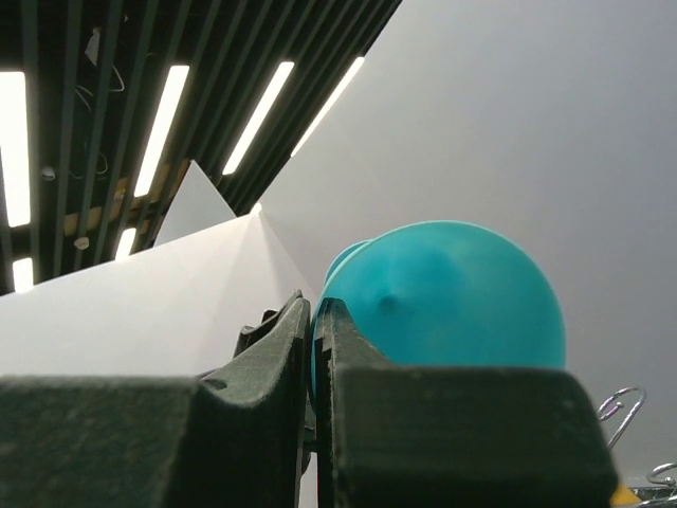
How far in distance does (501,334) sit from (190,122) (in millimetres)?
2815

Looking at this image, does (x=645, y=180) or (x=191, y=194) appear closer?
(x=645, y=180)

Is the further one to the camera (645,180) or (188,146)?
(188,146)

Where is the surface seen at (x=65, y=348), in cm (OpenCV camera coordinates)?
(-54.7, 18.1, 82.1)

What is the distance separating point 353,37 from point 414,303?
317.9 cm

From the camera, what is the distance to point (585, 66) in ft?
2.036

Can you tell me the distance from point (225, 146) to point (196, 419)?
3.295 m

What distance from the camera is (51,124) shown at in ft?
6.660

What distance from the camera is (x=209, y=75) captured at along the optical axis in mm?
2387

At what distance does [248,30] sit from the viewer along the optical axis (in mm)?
2294

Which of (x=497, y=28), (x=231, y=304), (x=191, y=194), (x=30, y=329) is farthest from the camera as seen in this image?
(x=191, y=194)

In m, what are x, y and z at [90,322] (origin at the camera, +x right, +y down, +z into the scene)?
(-0.522, 0.135, 0.865)

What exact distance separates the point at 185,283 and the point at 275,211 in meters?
0.339

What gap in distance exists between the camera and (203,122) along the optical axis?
2.780 metres

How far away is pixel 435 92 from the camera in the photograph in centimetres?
79.7

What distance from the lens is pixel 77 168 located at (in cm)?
240.5

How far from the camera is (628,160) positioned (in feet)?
2.033

